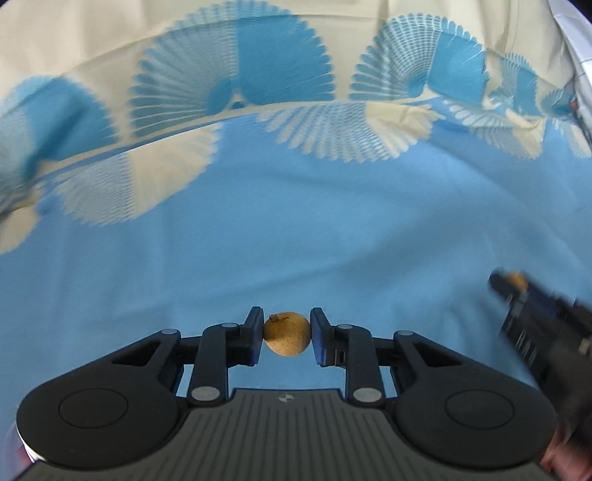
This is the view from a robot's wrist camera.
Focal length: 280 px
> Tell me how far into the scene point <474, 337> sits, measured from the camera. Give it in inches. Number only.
7.2
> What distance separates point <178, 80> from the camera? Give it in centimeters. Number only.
26.8
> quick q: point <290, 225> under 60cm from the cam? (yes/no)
Yes.
